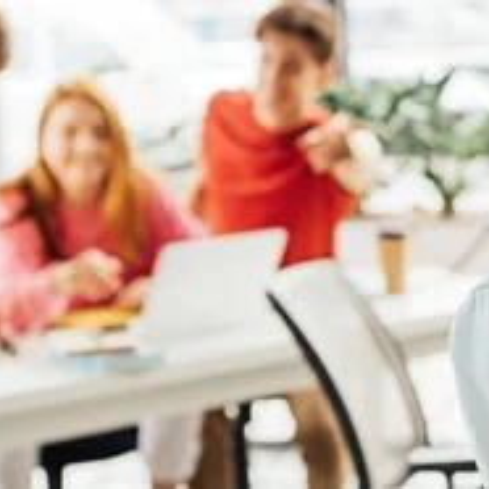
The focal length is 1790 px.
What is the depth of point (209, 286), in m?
3.04
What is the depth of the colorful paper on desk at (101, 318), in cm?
317.2
